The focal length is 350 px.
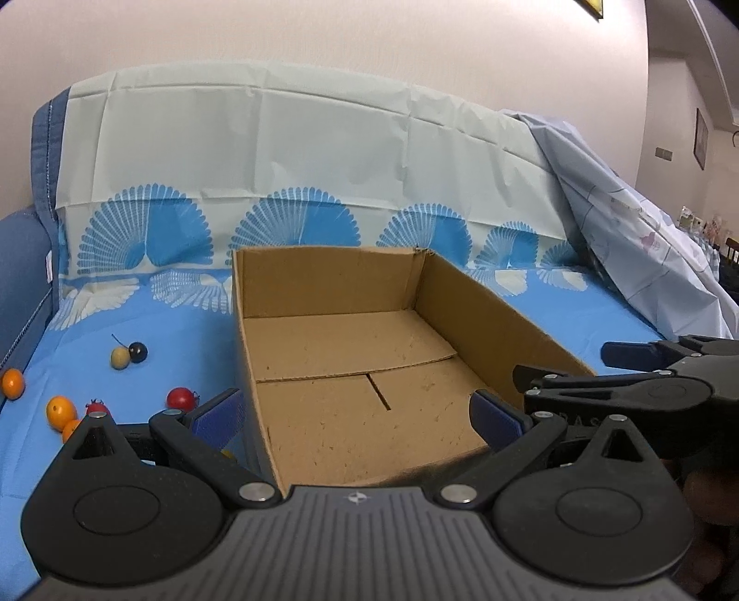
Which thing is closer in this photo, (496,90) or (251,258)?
(251,258)

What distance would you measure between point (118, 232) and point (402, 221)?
58.6 cm

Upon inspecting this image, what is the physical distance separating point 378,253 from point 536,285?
0.56 m

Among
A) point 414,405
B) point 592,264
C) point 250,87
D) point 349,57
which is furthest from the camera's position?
point 592,264

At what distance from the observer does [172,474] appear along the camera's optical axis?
60mm

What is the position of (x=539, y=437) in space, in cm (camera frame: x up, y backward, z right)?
(-3.4, -7.9, 4.8)

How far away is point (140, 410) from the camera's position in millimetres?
313

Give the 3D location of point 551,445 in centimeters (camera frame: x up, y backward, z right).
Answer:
(-3.6, -7.5, 5.0)

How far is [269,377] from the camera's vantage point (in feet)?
1.20

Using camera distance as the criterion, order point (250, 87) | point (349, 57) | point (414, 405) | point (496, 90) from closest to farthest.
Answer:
point (414, 405), point (250, 87), point (349, 57), point (496, 90)

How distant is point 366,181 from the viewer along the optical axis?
0.68 meters

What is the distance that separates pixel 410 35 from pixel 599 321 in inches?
35.00

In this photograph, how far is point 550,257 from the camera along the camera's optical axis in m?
0.98

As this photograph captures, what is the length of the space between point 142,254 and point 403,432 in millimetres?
540

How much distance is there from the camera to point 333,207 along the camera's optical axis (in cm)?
66.8

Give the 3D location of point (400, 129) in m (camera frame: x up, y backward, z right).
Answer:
(0.395, -0.677, 0.088)

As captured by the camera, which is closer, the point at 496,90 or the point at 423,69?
the point at 423,69

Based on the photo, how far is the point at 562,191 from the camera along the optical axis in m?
0.93

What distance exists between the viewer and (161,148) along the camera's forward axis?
1.620 feet

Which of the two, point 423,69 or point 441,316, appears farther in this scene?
point 423,69

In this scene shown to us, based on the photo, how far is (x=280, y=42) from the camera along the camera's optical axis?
24.16 inches

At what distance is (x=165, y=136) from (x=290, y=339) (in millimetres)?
442

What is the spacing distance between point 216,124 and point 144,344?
1.335ft
